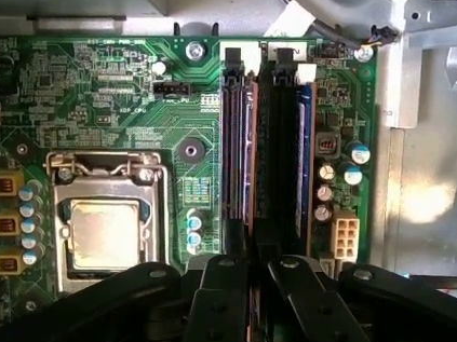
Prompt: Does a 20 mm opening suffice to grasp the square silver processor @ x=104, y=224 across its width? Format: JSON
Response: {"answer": false}

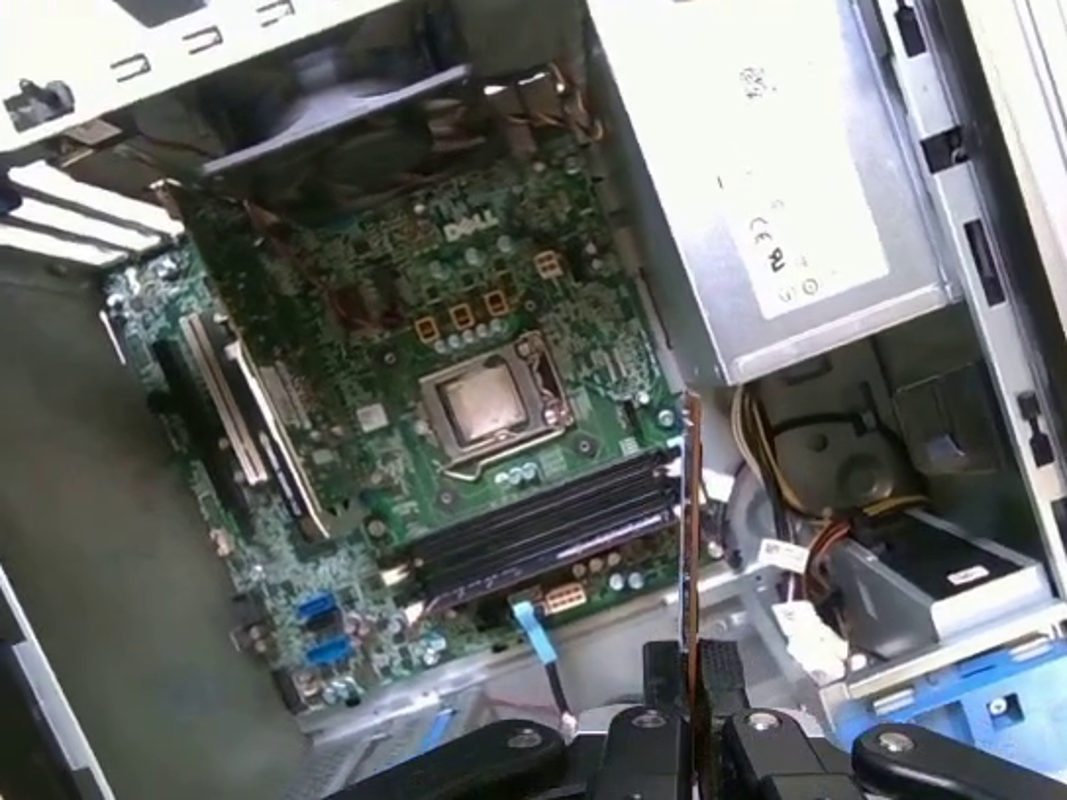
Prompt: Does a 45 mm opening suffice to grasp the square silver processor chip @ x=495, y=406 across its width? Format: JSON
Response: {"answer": false}

